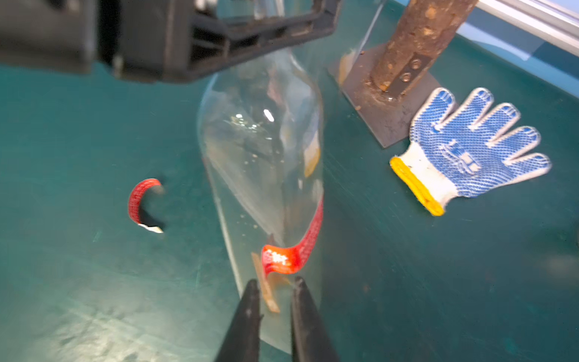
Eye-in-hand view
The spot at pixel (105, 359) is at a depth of 9 inches.
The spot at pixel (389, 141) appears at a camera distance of 13 inches.
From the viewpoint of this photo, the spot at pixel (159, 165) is 11 inches away.
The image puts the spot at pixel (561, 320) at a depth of 12 inches.
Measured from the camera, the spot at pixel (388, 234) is 12 inches away.
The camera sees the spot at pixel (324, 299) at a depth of 10 inches.
